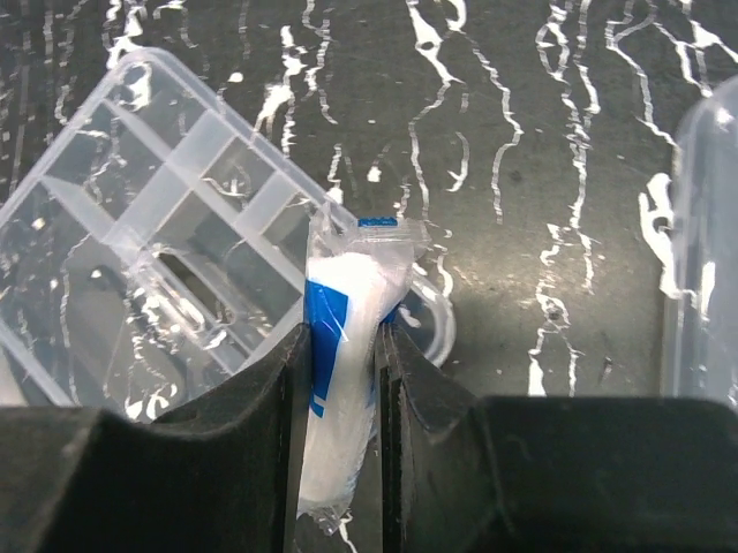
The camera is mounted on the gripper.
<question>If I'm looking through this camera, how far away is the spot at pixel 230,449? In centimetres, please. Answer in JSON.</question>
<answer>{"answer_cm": 5.0}</answer>
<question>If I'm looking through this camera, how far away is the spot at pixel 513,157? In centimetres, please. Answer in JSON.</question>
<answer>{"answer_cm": 20.0}</answer>
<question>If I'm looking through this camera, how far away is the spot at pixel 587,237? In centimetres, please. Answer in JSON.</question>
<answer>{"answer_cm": 19.2}</answer>
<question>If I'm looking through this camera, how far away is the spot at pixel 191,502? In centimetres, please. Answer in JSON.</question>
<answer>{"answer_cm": 4.8}</answer>
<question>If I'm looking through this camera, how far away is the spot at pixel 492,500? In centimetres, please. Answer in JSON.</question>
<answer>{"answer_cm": 3.5}</answer>
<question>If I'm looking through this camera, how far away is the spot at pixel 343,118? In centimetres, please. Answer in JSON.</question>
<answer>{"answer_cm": 21.7}</answer>
